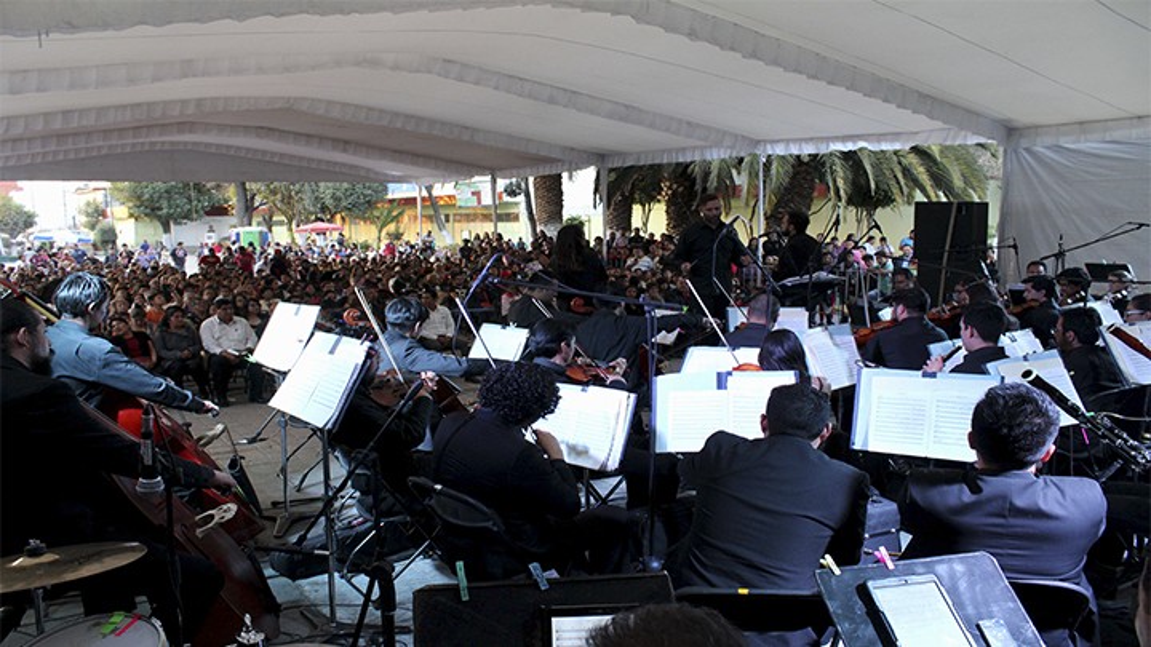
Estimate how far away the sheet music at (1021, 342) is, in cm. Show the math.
Opposite edges: (1003, 348), (1039, 339)
Actual span across the view ≈ 21.4 cm
Span in the image = √((1039 − 1003)² + (348 − 339)²) = 37 px
Focal length ≈ 930 px
Distance = focal length × actual span / span in the image = 930 × 21.4 / 37 = 537.9 cm
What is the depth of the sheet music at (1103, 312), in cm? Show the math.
Opposite edges: (1088, 302), (1123, 322)
Actual span across the view ≈ 28.9 cm
Span in the image = √((1123 − 1088)² + (322 − 302)²) = 40 px
Distance = focal length × actual span / span in the image = 930 × 28.9 / 40 = 671.9 cm
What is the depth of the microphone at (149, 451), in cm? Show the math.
Opposite edges: (151, 407), (145, 494)
Actual span across the view ≈ 30.9 cm
Span in the image = √((151 − 145)² + (494 − 407)²) = 87 px
Distance = focal length × actual span / span in the image = 930 × 30.9 / 87 = 330.3 cm
